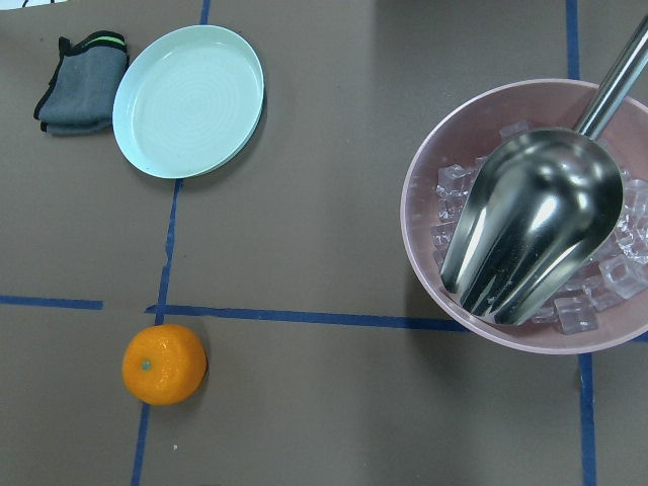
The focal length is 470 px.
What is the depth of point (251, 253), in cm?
48.2
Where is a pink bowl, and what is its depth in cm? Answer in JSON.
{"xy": [467, 136], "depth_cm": 39.0}
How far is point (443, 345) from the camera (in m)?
0.417
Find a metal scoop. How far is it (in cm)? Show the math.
Location: (545, 201)
Edges: (526, 133), (615, 222)
Size in pixels = √((615 − 526)² + (222 − 133)²) = 126 px
True size ≈ 8.6 cm
Distance = focal length × true size ÷ size in pixels = 470 × 8.6 ÷ 126 = 32.1 cm
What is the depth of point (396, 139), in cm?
47.0
